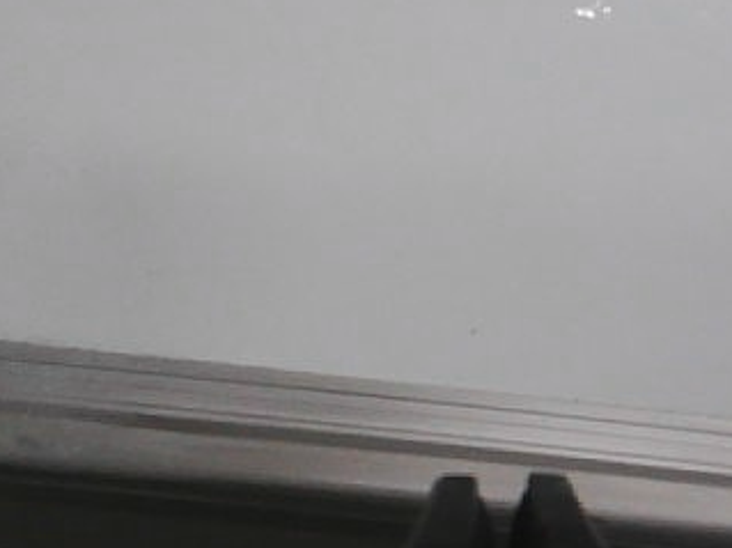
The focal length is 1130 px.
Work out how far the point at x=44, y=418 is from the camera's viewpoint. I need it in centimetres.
18.5 cm
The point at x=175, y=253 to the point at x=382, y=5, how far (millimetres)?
54 mm
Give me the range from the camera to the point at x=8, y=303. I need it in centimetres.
19.3 cm
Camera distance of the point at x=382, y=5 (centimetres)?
19.3 cm
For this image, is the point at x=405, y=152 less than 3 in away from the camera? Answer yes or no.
no
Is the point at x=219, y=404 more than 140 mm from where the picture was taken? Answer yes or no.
yes
